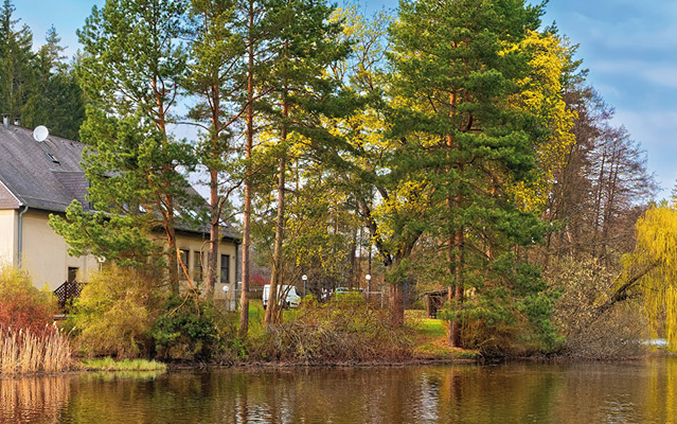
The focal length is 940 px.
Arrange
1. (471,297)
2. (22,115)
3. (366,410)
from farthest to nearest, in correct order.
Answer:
(22,115)
(471,297)
(366,410)

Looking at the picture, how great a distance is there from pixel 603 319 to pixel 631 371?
786 cm

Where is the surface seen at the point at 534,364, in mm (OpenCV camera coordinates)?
(8119, 6288, 38191)

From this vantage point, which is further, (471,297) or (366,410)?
(471,297)

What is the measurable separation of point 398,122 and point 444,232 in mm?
4731

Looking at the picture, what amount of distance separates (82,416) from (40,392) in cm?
500

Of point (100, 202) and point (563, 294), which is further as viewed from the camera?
point (563, 294)

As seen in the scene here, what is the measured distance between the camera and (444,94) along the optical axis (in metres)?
39.8

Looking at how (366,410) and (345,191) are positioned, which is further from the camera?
(345,191)

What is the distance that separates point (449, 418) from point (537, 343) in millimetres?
20841

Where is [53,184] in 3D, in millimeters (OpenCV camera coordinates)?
(-12667, -1146, 42332)

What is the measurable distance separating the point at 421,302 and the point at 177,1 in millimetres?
21273

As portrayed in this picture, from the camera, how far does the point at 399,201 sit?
131 feet

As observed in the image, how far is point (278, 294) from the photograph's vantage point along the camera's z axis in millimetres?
39067

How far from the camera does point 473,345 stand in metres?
39.7

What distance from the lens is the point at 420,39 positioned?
3823 cm

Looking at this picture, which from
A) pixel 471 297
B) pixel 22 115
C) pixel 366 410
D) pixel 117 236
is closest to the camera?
pixel 366 410

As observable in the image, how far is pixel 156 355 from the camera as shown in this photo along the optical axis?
33.5 m

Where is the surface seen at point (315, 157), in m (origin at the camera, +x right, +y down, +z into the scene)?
(-0.88, -2.07, 36.70)

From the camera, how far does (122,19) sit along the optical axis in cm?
3239

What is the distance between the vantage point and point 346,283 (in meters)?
56.0

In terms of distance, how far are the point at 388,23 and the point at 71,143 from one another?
57.5 feet

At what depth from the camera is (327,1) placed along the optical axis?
3688cm
